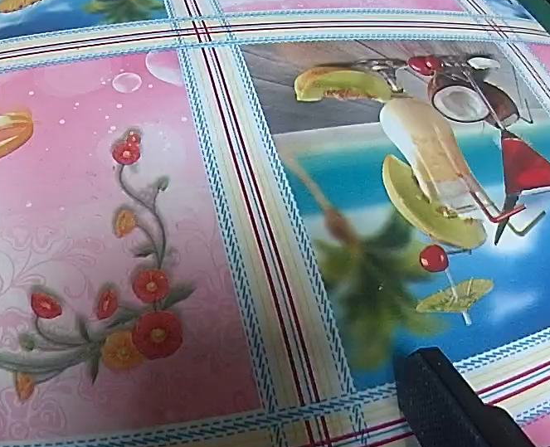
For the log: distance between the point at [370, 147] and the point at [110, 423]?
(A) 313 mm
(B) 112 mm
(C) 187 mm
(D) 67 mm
B
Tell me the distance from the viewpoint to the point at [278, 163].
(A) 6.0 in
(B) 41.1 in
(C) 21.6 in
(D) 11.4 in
A
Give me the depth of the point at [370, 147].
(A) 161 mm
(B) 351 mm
A
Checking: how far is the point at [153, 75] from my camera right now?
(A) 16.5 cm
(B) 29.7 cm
A
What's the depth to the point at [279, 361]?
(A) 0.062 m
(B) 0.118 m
B
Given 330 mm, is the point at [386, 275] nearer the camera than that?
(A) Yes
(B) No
A
